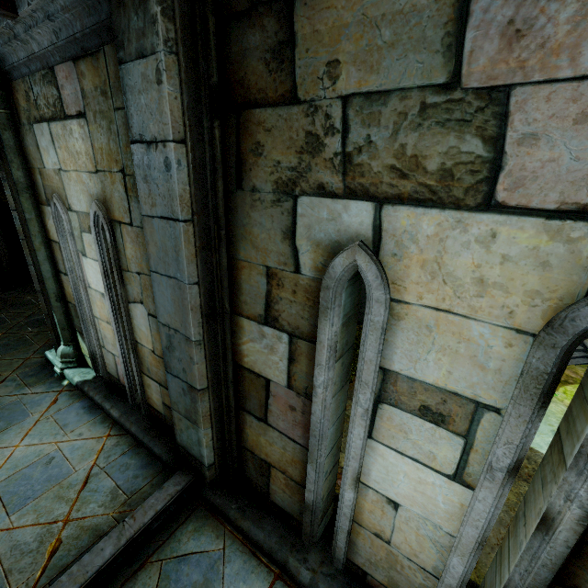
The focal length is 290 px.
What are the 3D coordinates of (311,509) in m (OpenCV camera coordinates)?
(0.14, 1.67, 2.28)

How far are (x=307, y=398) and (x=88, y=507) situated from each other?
2.55 meters

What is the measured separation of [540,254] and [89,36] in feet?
10.4

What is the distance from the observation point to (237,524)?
2604 millimetres

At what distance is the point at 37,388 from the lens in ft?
14.0

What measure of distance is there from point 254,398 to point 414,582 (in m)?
1.60

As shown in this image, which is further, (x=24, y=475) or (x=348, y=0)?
(x=24, y=475)

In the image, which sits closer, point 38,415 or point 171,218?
point 171,218

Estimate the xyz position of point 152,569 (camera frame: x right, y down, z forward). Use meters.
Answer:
(-1.15, 2.22, 2.38)

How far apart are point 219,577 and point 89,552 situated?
3.43ft

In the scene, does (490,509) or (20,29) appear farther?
(20,29)

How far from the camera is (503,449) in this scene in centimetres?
133

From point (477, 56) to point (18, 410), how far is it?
18.5 feet

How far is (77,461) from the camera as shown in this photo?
322 cm

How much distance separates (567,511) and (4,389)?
6.11m

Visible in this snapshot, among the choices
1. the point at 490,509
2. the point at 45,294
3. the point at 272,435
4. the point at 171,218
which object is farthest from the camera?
the point at 45,294

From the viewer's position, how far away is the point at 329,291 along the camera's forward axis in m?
1.61

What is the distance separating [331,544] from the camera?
2459 millimetres

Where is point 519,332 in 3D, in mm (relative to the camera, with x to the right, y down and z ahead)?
(922, 156, 1201)

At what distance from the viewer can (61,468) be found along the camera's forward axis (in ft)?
10.3

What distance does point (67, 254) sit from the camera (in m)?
3.65

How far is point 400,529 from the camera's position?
1.89 m

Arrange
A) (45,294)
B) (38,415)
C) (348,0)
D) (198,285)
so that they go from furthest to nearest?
(45,294)
(38,415)
(198,285)
(348,0)
